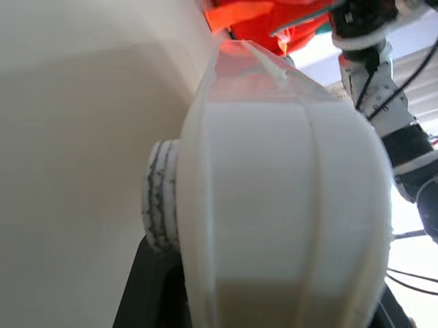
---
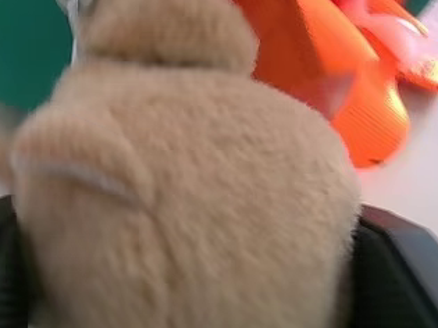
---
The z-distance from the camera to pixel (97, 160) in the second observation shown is 0.072 m.
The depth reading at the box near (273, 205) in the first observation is 0.056 m.
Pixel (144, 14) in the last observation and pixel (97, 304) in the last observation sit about 0.047 m from each other.
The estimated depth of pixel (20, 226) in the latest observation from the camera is 0.079 m.
